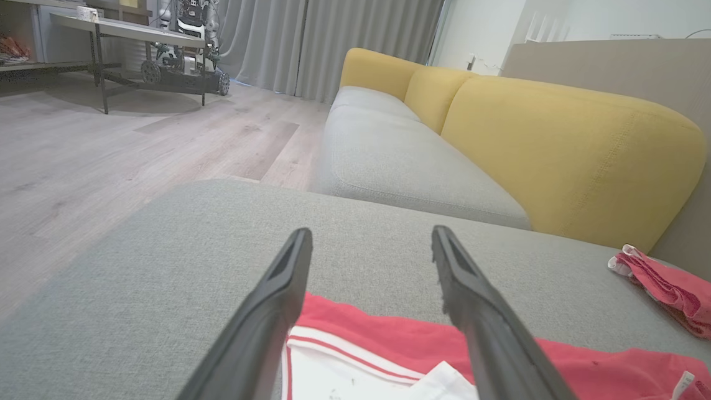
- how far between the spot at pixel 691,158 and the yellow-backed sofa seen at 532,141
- 0.37 meters
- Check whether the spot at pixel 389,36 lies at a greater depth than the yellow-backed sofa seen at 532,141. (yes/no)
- yes
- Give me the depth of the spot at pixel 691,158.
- 0.63 meters
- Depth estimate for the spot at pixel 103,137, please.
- 1.45 meters
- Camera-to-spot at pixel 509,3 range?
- 1.82 meters
